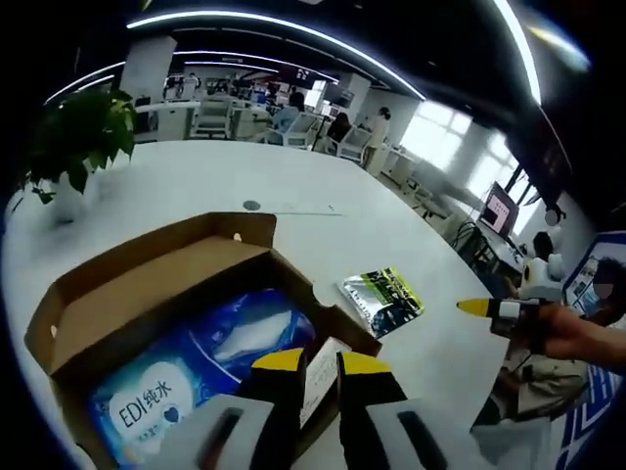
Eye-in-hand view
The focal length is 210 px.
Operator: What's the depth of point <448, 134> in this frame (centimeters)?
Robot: 329.4
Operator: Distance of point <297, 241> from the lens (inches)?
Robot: 15.4
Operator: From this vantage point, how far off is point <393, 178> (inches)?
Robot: 162.6
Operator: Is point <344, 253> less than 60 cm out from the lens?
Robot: yes
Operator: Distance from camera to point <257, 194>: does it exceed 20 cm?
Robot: yes
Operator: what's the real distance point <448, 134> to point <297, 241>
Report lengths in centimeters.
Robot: 478.3
